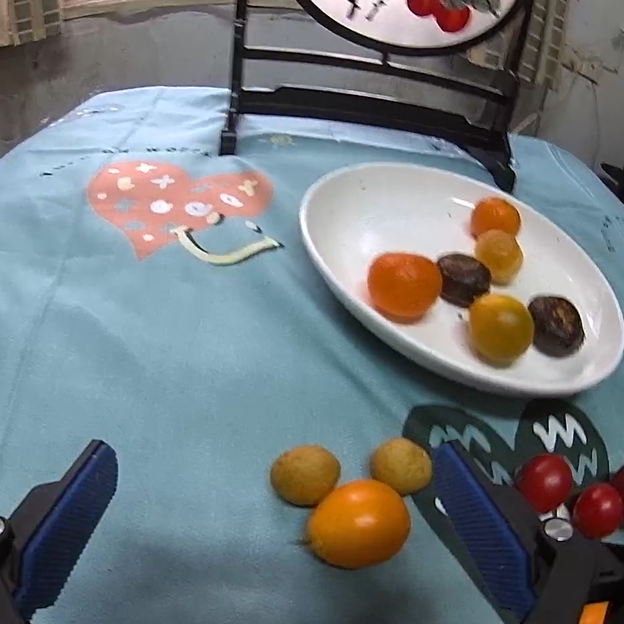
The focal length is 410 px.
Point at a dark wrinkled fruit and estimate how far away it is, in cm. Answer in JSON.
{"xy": [558, 321], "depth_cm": 21.7}
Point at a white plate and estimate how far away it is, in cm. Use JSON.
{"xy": [371, 209], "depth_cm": 32.6}
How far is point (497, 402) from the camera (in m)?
0.21
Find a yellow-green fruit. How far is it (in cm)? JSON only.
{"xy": [304, 475], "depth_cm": 15.4}
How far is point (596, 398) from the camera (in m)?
0.21
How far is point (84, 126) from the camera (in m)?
0.43
